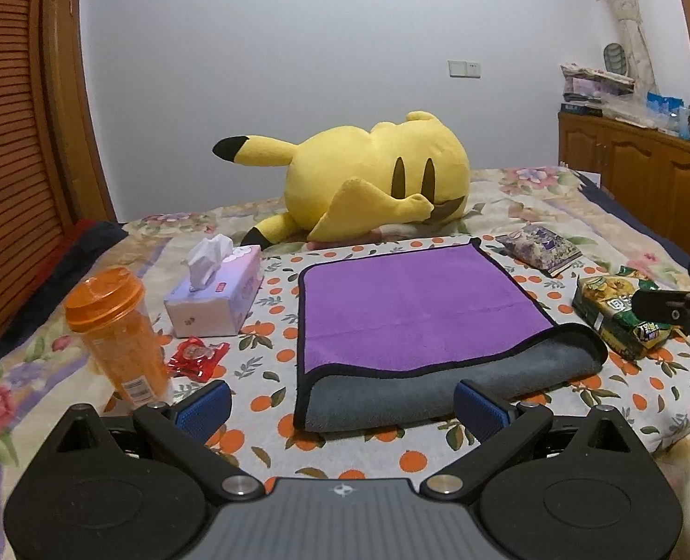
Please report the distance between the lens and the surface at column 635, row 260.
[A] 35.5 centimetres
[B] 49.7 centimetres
B

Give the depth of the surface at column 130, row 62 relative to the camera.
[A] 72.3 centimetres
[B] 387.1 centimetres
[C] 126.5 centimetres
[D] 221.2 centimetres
C

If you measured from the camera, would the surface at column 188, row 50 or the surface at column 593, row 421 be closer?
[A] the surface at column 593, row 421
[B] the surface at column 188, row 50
A

